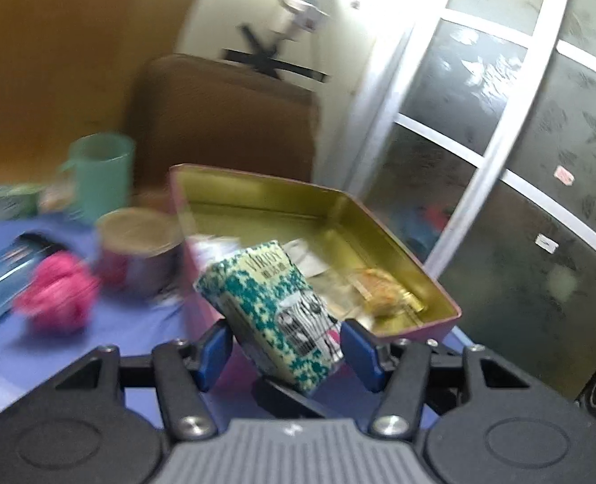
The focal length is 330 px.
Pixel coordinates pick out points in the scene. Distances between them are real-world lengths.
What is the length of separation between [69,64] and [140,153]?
7.07 inches

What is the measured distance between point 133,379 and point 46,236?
0.32m

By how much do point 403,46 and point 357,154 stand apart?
282 mm

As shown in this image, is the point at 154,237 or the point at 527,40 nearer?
the point at 154,237

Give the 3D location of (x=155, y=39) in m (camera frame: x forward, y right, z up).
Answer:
(0.376, -0.200, 0.288)

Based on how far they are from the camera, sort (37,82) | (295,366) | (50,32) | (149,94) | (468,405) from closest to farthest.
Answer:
(468,405), (295,366), (50,32), (37,82), (149,94)

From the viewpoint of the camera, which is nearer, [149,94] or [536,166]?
[149,94]

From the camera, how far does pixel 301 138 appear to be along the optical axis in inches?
23.84

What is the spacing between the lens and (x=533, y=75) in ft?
1.38

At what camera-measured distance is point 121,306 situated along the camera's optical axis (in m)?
0.28

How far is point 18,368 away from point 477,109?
0.76 meters

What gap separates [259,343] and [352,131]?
0.66 metres

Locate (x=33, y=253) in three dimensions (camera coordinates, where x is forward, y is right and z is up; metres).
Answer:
(0.242, -0.250, -0.009)

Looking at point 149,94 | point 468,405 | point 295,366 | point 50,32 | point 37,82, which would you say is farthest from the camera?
point 149,94

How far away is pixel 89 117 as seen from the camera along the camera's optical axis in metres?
0.39

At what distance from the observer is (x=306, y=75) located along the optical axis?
57.9cm

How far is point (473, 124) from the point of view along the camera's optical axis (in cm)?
55.6

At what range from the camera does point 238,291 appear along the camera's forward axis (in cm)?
12.9

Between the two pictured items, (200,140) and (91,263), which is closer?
(91,263)

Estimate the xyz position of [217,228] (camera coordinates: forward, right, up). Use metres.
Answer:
(0.458, -0.112, 0.020)

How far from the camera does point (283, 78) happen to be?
1.826ft

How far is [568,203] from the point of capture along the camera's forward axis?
414 mm

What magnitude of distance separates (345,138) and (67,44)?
23.31 inches
